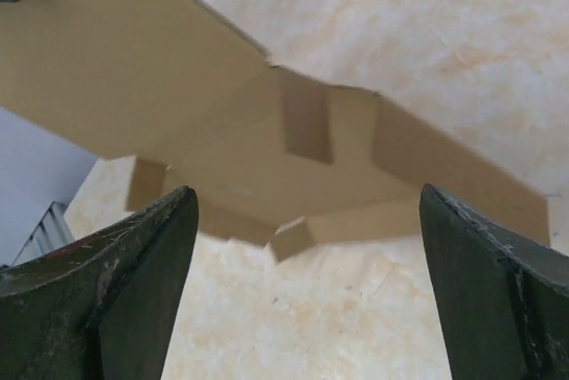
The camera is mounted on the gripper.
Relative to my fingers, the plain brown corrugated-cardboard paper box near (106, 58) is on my left.
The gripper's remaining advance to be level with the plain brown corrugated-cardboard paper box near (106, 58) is 8.2 cm.
